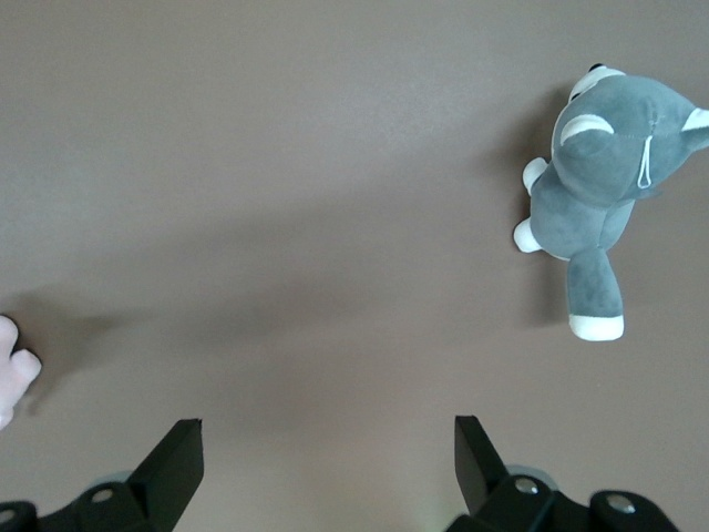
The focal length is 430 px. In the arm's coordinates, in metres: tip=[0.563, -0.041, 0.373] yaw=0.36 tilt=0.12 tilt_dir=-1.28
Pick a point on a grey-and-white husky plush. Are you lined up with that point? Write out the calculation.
Grey-and-white husky plush: pixel (604, 176)
Spot straight below the gripper: (347, 245)
Offset right in the image: about 0.233 m
Offset up in the image: about 0.084 m
Image right, in the arm's axes = (cos(yaw), sin(yaw)) = (cos(0.36), sin(0.36)) = (0.936, 0.352)
Image up, in the arm's axes = (-sin(yaw), cos(yaw)) = (-0.352, 0.936)
Move = offset right * image right + offset up * image up = 0.233 * (0.936, 0.352) + 0.084 * (-0.352, 0.936) = (0.189, 0.161) m
Target = tip + move = (0.563, -0.041) + (0.189, 0.161) = (0.752, 0.120) m
Distance to move = sqrt(0.189^2 + 0.161^2) = 0.248 m
Lined up (within 0.02 m)? 0.248 >= 0.02, so no
